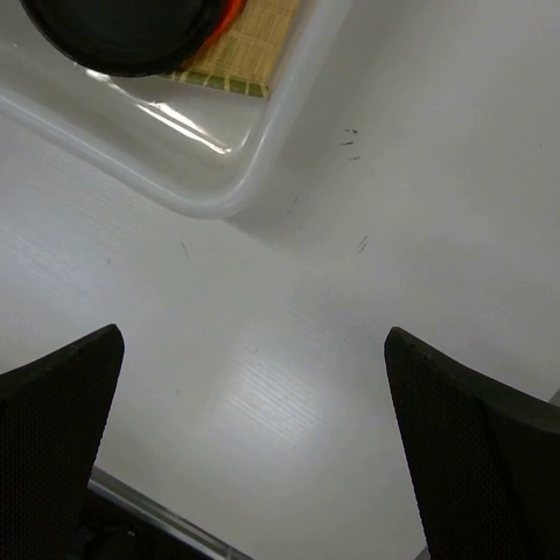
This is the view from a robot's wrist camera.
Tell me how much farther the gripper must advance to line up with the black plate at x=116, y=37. Moving straight along its axis, the tool tip reaches the level of the black plate at x=116, y=37 after 27.9 cm.
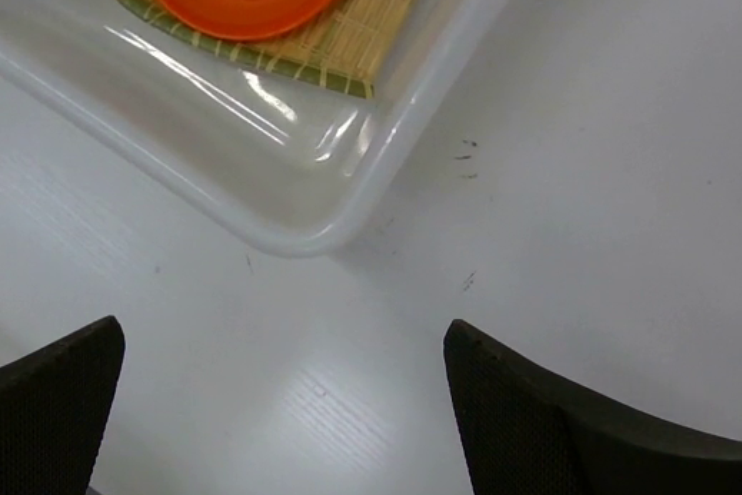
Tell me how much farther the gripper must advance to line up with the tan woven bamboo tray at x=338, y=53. Moving straight along its axis, the tool tip reaches the level of the tan woven bamboo tray at x=338, y=53 after 24.3 cm.
